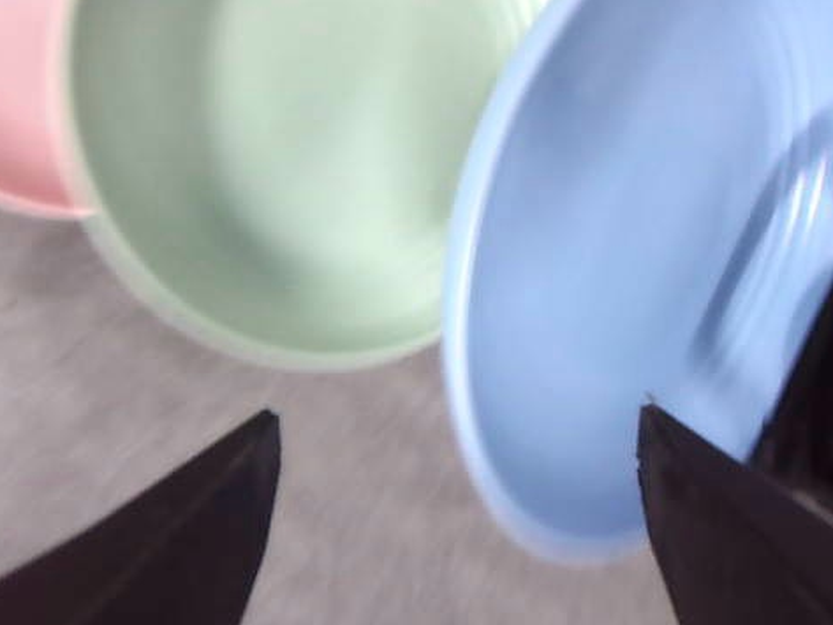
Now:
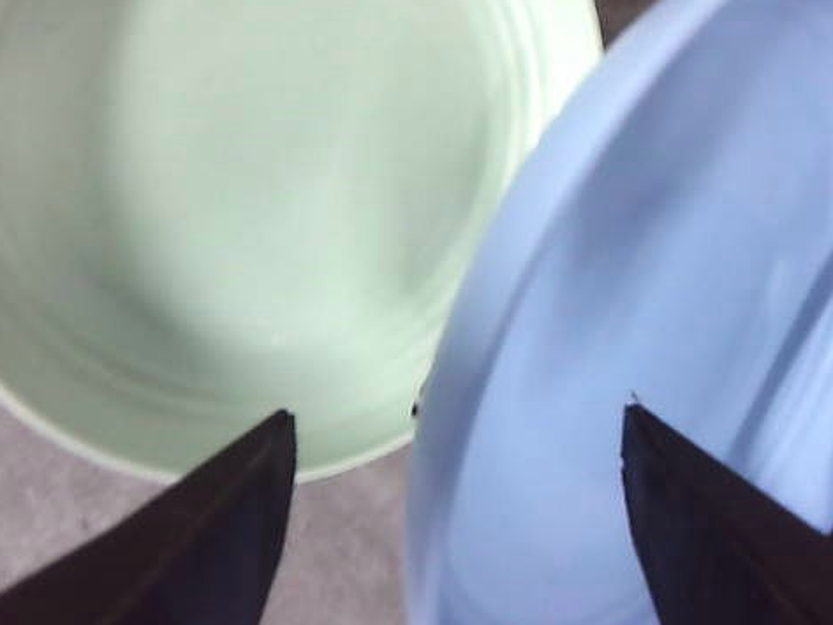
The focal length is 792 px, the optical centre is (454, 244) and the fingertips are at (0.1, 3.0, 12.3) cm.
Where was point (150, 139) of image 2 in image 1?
[238, 97]
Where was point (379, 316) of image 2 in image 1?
[416, 236]
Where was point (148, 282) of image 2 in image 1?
[243, 209]
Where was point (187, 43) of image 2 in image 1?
[263, 22]
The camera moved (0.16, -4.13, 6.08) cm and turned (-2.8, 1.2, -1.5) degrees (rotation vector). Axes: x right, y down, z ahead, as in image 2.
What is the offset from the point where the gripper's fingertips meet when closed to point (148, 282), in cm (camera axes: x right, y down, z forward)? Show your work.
Match in image 1: (243, 209)
Lens distortion: small
Without the rotation = (243, 209) rotated by (2.8, -1.2, 1.5) degrees = (226, 164)
Parallax in y = 164 − 282 = -118 px
Pixels from centre = 164 − 244 = -80 px
Depth = (focal length × move down − pixels from centre × move ahead) ÷ parallax = (792 × (-4.13) − (-80) × 6.08) ÷ (-118) = (-3270.96 − (-486.4)) ÷ (-118) = -2784.56 ÷ (-118) = 23.6 cm
Right of the camera = (x − centre x) × depth ÷ focal length = (148 − 454) × 23.6 ÷ 792 = -9.1 cm
Down from the camera = (y − centre y) × depth ÷ focal length = (282 − 244) × 23.6 ÷ 792 = 1.1 cm
Offset = (right, down, depth) − fingertips = (-9.1, 1.1, 23.6) − (0.1, 3.0, 12.3) = (-9.2, -1.9, 11.3) cm
Between the fingers? no
